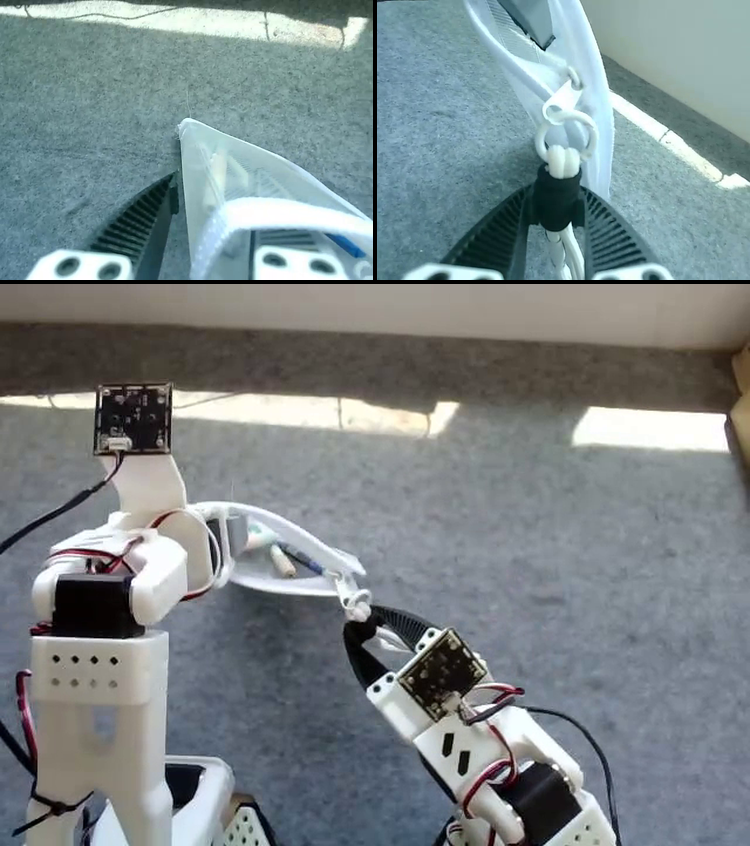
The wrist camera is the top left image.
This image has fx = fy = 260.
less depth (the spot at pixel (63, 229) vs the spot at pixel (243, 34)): The spot at pixel (63, 229).
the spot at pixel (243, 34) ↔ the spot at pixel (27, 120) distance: 28.2cm.
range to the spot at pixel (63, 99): 31.3cm.
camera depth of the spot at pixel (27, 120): 30.6cm.
